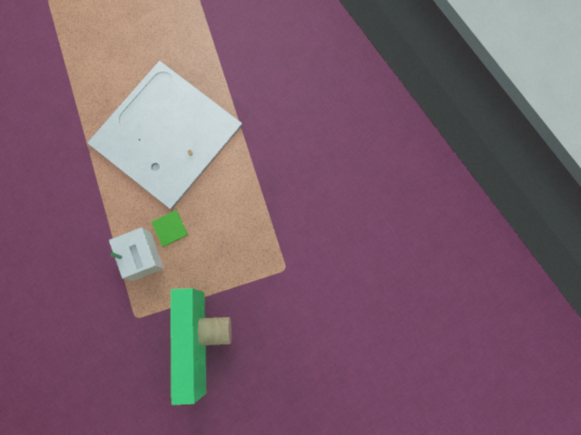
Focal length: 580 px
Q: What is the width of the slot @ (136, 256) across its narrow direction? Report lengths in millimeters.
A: 12 mm
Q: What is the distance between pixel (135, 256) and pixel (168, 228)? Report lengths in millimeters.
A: 86 mm
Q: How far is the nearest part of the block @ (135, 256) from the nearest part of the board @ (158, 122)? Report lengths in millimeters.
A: 56 mm
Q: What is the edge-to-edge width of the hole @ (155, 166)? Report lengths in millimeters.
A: 17 mm
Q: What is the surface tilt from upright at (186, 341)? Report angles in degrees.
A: 90°
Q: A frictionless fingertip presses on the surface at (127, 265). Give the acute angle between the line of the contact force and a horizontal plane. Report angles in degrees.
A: 90°
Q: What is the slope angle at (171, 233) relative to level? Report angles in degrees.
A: 0°
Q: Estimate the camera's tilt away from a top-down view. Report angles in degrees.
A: 10°
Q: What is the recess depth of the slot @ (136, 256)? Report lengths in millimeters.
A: 12 mm
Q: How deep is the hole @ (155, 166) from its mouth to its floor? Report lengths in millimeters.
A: 10 mm
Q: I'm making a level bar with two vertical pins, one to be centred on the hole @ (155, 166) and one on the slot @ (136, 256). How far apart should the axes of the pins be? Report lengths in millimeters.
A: 176 mm
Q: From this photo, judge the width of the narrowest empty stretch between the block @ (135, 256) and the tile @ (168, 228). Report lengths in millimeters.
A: 9 mm
